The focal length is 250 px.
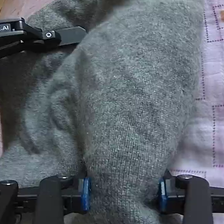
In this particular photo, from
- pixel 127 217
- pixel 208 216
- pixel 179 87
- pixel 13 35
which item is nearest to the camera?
pixel 208 216

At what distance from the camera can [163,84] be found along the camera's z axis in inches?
5.60

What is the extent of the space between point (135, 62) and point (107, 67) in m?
0.019

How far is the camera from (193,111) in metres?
0.168

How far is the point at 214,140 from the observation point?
0.495 feet

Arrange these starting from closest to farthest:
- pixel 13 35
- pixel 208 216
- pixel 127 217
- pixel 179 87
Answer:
pixel 208 216 < pixel 127 217 < pixel 179 87 < pixel 13 35

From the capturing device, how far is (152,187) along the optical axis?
118 mm

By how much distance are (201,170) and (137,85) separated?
67mm

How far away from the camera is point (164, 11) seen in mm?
159

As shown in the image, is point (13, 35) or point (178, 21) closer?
point (178, 21)

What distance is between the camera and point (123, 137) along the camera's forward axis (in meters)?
0.132

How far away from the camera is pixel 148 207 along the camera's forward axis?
117 mm

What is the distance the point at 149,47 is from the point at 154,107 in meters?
0.039

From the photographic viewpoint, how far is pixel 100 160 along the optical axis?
5.10 inches

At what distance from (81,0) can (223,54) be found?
0.506ft

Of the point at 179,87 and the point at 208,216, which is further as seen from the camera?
the point at 179,87

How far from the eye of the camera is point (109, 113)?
0.143 metres

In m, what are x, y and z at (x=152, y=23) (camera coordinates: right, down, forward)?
(0.026, -0.057, 0.158)

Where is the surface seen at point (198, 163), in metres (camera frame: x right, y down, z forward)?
(0.055, 0.033, 0.154)

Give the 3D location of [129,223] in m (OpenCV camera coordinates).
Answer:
(0.008, 0.054, 0.115)

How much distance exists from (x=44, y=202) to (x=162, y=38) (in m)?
0.117

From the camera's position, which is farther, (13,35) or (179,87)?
(13,35)

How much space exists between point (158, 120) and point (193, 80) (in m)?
0.037
